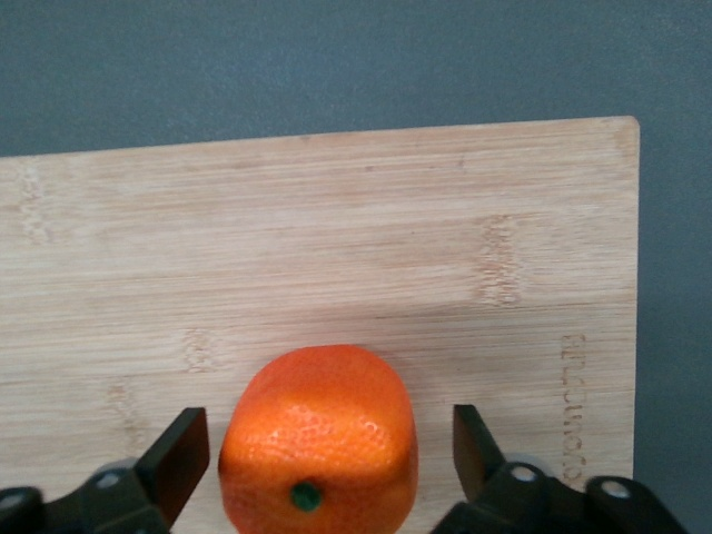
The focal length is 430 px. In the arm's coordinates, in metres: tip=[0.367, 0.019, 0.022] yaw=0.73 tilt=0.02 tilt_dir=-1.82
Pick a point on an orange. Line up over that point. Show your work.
Orange: pixel (319, 451)
Spot straight below the gripper: (332, 434)
Error right in the image ≈ 0.000 m
Error up in the image ≈ 0.015 m (measured in the arm's xy plane; from this camera angle, the point appears below the landing spot)
Image right, in the arm's axes = (cos(yaw), sin(yaw)) = (cos(0.73), sin(0.73)) = (0.745, 0.667)
Image up, in the arm's axes = (-sin(yaw), cos(yaw)) = (-0.667, 0.745)
Move = error right × image right + error up × image up = 0.000 × (0.745, 0.667) + 0.015 × (-0.667, 0.745) = (-0.010, 0.011) m
Goal = tip + move = (0.367, 0.019) + (-0.010, 0.011) = (0.357, 0.030) m
Distance to move = √((-0.010)² + 0.011²) = 0.015 m
Lined up before moving (within 0.02 m)? 0.015 < 0.02, so yes
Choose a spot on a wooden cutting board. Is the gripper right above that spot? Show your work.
Wooden cutting board: pixel (468, 253)
Spot straight below the gripper: (332, 434)
Error right in the image ≈ 0.054 m
Error up in the image ≈ 0.068 m
Image right, in the arm's axes = (cos(yaw), sin(yaw)) = (cos(0.73), sin(0.73)) = (0.745, 0.667)
Image up, in the arm's axes = (-sin(yaw), cos(yaw)) = (-0.667, 0.745)
Move = error right × image right + error up × image up = 0.054 × (0.745, 0.667) + 0.068 × (-0.667, 0.745) = (-0.005, 0.087) m
Goal = tip + move = (0.367, 0.019) + (-0.005, 0.087) = (0.362, 0.106) m
Distance to move = √((-0.005)² + 0.087²) = 0.087 m
Lined up (within 0.02 m)? 0.087 ≥ 0.02, so no
